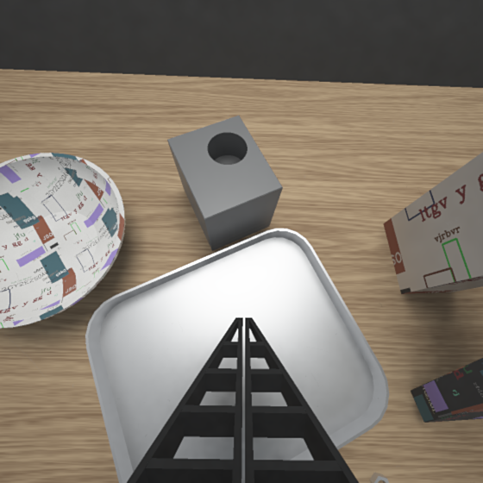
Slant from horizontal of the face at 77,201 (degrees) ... 35
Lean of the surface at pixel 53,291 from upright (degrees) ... 55
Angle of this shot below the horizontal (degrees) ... 70
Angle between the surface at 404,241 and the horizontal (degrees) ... 90
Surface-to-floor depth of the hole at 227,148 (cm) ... 2.4
